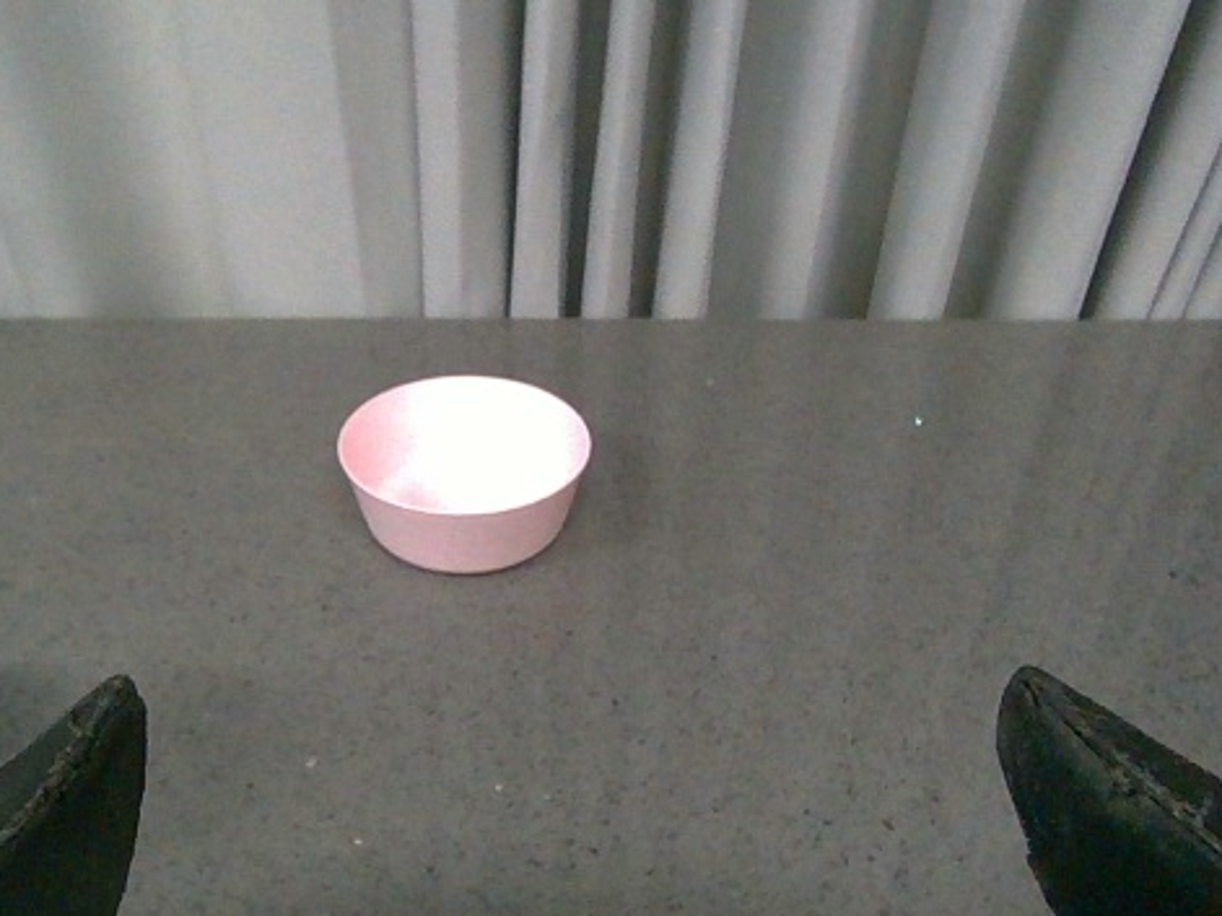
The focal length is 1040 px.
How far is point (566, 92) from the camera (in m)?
0.622
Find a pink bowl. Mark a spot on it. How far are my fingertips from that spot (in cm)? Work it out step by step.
Where the fingertips would meet: pixel (563, 700), depth: about 10.0 cm
Pink bowl: pixel (463, 463), depth: about 54.7 cm
Ahead = object depth - fingertip depth = 54.7 - 10.0 = 44.7 cm
Right of the fingertips: about -1.8 cm
Down from the fingertips: about -2.5 cm
Distance = sqrt(ahead^2 + right^2 + down^2) = sqrt(44.7^2 + (-1.8)^2 + (-2.5)^2) = 44.8 cm
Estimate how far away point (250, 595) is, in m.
0.472
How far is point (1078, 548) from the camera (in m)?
0.499
